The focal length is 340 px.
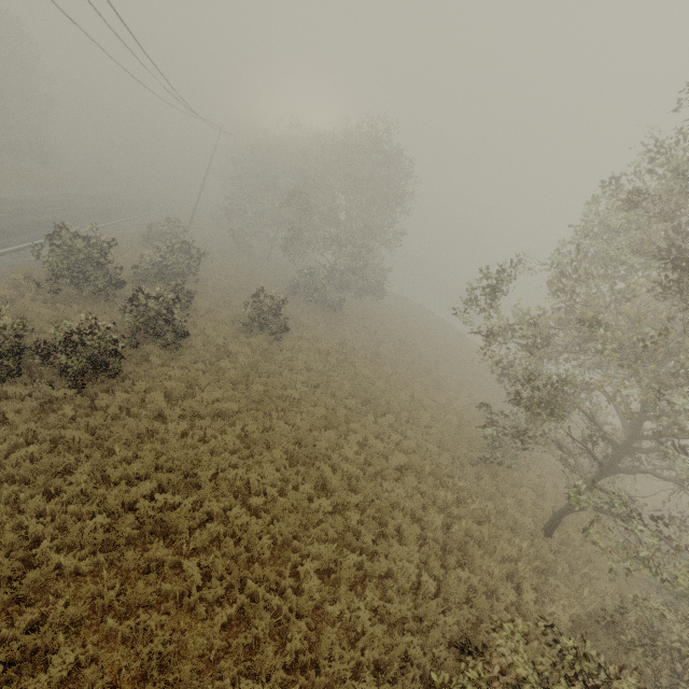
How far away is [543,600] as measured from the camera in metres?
9.86

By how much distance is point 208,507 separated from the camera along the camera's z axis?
896cm

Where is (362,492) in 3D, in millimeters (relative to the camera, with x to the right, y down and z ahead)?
(569, 4740, 11031)

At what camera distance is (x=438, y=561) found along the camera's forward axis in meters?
9.86

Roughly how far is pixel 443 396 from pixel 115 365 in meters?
16.8

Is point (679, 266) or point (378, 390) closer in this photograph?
point (679, 266)

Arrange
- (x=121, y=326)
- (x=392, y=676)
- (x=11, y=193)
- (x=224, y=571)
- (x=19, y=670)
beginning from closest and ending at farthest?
1. (x=19, y=670)
2. (x=392, y=676)
3. (x=224, y=571)
4. (x=121, y=326)
5. (x=11, y=193)

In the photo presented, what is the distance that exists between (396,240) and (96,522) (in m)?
30.4

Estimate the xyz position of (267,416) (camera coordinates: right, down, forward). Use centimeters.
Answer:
(-305, 284, 1367)

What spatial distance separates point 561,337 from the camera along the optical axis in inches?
496

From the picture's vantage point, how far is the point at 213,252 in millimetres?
34625

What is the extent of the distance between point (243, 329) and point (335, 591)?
47.1 ft

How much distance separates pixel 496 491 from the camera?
13.6 metres

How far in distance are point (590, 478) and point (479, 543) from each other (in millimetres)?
4338

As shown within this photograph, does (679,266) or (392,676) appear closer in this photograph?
(679,266)

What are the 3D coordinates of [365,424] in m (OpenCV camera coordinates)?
(0.93, 3.54, 15.21)

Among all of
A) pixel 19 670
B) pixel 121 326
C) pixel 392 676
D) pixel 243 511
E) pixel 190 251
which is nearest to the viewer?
pixel 19 670

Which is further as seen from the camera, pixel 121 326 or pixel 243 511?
pixel 121 326

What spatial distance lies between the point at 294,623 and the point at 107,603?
11.9 ft

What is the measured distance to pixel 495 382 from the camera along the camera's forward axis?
27.1 meters
